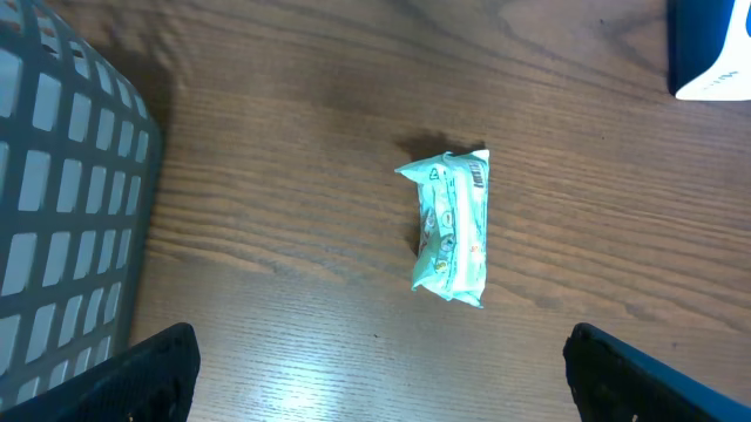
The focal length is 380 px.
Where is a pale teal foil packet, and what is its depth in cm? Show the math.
Position in the image: (450, 176)
Edges: (442, 155), (442, 295)
Span in pixels = 295 - 155 = 140 px
Actual span: about 10.5 cm
Depth = focal length * actual span / span in pixels = 380 * 10.5 / 140 = 28.5 cm
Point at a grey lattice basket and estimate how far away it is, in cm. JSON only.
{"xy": [79, 134], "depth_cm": 18.8}
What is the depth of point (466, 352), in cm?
31.7
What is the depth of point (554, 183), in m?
0.33
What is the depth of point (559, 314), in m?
0.32
